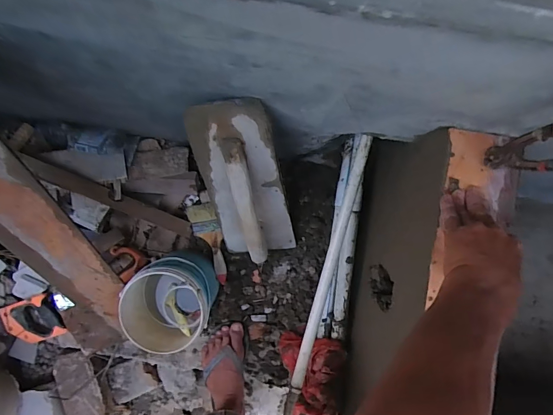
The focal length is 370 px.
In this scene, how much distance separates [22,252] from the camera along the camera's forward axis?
602 mm

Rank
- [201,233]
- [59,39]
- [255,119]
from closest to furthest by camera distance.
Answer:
[59,39] < [255,119] < [201,233]

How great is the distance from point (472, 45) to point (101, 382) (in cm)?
107.2

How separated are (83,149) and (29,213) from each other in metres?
0.279

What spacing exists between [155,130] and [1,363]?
73.2 centimetres

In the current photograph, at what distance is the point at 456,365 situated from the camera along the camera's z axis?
0.253 m

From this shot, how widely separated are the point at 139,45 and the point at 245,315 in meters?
0.692

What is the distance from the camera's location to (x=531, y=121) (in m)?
0.447

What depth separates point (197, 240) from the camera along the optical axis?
0.919 m

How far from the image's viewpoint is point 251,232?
72.9 centimetres

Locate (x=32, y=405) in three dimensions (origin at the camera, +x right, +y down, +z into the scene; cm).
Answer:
(-63.1, 51.1, 94.8)

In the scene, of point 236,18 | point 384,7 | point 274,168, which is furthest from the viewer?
point 274,168

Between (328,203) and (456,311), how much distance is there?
0.597 metres

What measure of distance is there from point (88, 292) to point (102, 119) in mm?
367

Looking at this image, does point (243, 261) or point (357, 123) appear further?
point (243, 261)

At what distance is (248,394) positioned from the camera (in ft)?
3.270

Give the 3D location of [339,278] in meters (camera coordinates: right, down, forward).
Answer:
(0.137, 0.155, 0.810)

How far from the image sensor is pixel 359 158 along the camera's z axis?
65.9cm

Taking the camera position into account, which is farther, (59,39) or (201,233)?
(201,233)

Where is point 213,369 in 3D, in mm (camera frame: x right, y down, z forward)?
(-153, 392, 898)

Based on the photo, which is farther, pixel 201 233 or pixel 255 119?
pixel 201 233

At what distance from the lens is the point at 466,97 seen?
410 mm

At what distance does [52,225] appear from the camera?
1.952 feet
